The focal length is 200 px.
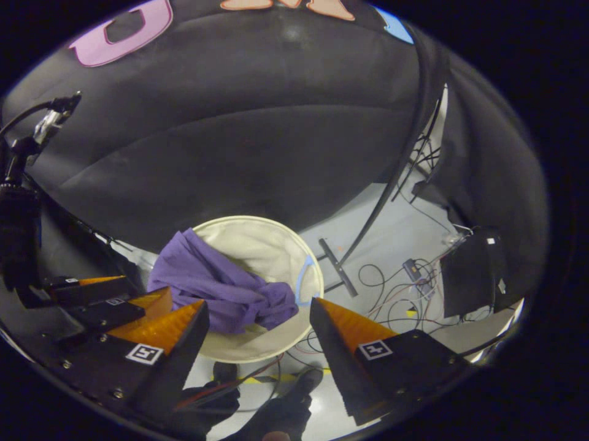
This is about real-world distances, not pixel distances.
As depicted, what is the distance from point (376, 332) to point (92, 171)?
592mm

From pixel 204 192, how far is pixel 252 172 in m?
0.17

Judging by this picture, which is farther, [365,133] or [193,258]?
[365,133]

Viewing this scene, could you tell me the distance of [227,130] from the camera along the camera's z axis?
1.384 ft

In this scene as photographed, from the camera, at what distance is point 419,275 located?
3.008 ft

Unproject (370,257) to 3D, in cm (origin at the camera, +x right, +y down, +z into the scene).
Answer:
(42.4, 22.4, 101.4)

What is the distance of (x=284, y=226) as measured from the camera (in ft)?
1.63

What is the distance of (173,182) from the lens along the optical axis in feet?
1.55

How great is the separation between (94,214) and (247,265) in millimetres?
509

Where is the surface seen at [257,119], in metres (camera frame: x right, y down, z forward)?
(-0.078, -0.286, 0.426)

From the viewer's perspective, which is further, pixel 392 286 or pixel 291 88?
pixel 392 286

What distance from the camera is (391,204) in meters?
1.20

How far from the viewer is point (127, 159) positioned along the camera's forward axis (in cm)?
32.7

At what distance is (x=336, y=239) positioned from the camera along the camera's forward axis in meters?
1.06

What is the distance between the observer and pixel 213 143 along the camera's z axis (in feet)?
1.43

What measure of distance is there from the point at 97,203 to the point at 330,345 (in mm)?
605

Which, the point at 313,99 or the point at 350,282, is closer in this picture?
the point at 313,99

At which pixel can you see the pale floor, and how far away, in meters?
(390, 245), 1.054 meters
